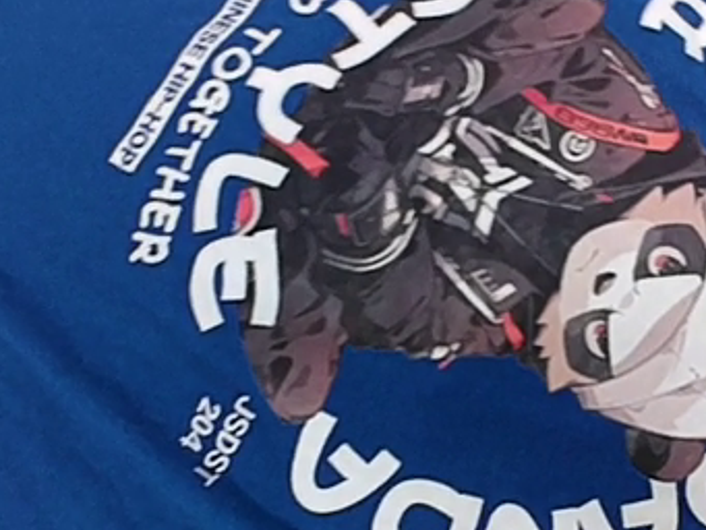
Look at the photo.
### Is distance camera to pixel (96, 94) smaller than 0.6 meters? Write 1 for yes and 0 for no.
1

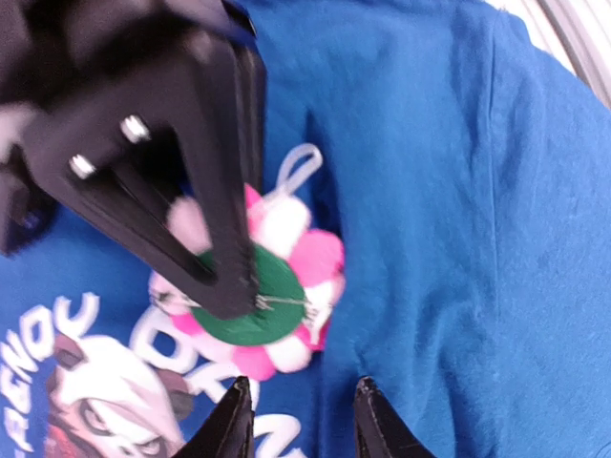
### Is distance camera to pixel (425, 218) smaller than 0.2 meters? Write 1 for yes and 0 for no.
1

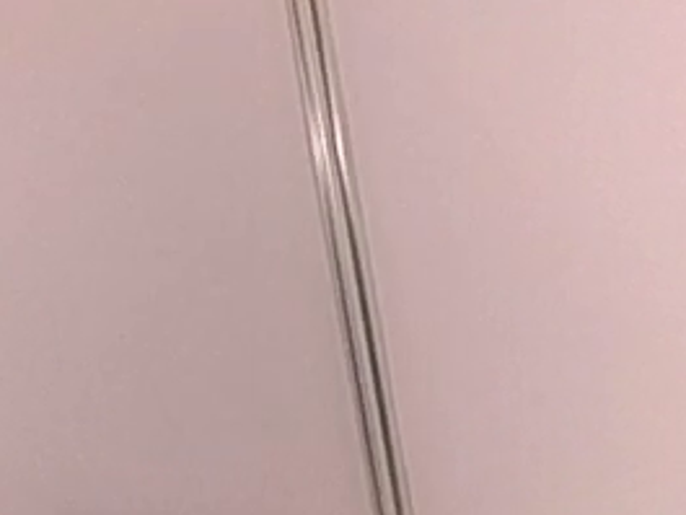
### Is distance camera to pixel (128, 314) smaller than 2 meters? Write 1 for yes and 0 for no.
1

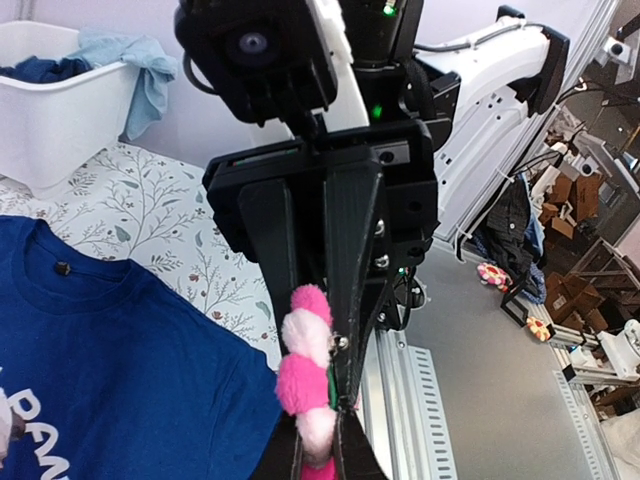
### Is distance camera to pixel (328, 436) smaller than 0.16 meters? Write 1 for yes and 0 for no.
1

